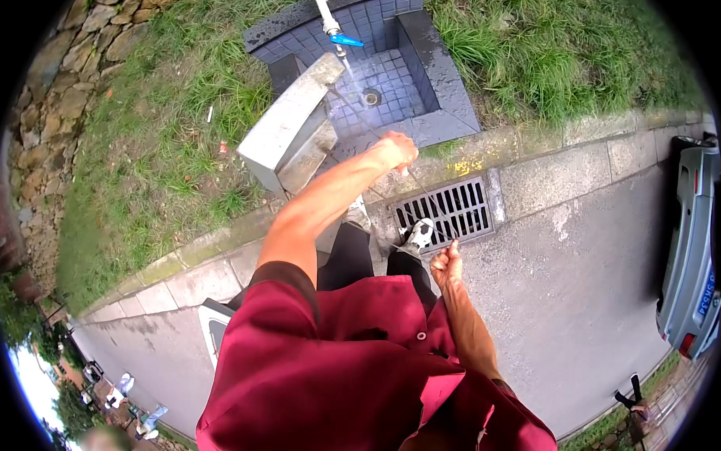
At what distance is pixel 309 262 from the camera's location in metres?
0.257

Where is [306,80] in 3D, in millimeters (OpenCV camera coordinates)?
(-114, -310, 441)

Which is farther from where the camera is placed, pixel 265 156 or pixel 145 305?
pixel 145 305

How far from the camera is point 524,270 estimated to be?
115.8 centimetres

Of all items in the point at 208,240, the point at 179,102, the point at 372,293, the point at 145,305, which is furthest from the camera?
the point at 145,305

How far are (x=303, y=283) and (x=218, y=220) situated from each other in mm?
1236

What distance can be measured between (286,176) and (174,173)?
945mm

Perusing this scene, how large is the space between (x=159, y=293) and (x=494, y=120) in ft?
9.121

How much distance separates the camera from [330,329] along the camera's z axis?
405mm

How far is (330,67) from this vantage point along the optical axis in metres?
0.445

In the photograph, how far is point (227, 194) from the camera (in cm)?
112.3

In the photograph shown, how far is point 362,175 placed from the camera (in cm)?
34.5

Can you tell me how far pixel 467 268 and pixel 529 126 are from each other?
81.9 centimetres

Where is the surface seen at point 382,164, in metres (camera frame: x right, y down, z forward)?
(0.035, -0.097, 0.376)

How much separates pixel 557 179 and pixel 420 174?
0.828 metres

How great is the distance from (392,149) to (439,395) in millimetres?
356

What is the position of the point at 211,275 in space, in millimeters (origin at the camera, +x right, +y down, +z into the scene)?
(-1024, 335, 1413)

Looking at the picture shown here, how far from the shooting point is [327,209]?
30.7 cm

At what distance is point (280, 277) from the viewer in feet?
0.738

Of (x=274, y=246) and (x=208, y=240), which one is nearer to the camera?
(x=274, y=246)

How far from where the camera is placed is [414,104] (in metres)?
0.961

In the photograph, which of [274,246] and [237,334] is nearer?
[237,334]

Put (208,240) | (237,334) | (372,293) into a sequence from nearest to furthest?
(237,334) → (372,293) → (208,240)
